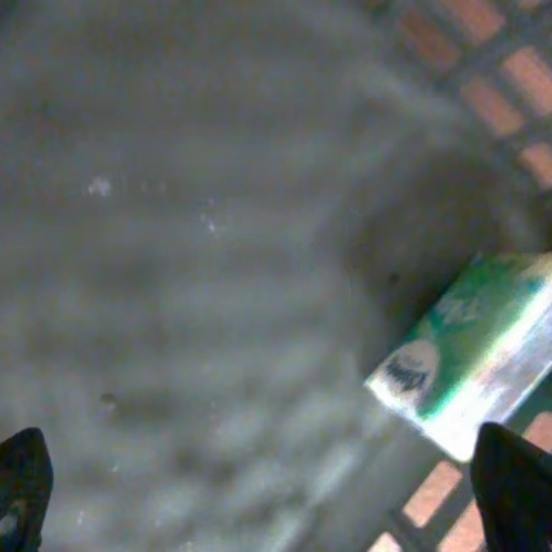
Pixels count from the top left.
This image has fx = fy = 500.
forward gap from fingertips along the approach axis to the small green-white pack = 64 mm
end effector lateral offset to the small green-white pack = right by 70 mm
